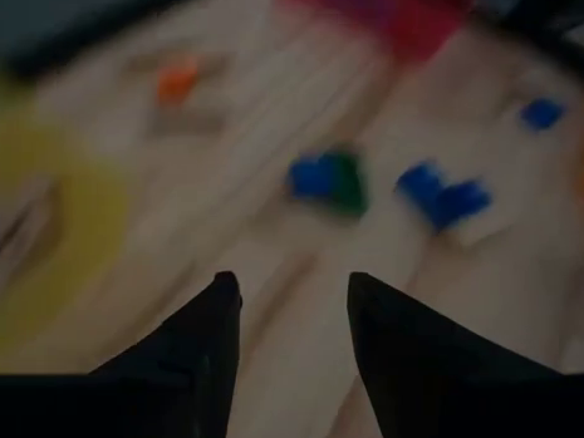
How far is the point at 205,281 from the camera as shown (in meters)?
0.304

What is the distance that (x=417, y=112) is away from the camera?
481 mm

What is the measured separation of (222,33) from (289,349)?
14.50 inches

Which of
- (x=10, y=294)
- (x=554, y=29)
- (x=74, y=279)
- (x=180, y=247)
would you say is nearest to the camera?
(x=10, y=294)

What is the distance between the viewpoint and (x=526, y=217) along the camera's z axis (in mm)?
430

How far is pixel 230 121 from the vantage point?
39.9cm

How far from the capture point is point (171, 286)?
0.294 meters

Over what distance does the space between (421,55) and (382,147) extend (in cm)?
18.7

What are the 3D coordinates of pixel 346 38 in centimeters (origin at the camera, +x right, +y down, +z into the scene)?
(6.8, -23.2, 52.8)

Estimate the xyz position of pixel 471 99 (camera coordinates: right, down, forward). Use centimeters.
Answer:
(22.1, -14.7, 52.0)

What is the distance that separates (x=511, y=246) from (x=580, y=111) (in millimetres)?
290

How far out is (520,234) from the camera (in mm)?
415

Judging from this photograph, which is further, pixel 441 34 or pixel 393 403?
pixel 441 34

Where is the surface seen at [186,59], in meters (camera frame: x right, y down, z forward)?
(-0.113, -0.171, 0.429)

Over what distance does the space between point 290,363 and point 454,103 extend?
0.380 metres

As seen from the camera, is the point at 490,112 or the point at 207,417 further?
the point at 490,112

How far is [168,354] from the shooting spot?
0.201 ft

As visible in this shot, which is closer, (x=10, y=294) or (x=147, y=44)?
(x=10, y=294)

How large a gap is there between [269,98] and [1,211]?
27.2 centimetres

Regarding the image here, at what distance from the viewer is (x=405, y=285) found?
348 mm

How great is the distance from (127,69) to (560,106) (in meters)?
0.539

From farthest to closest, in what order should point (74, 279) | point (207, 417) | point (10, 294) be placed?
point (74, 279) → point (10, 294) → point (207, 417)

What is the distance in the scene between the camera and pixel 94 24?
1.343ft
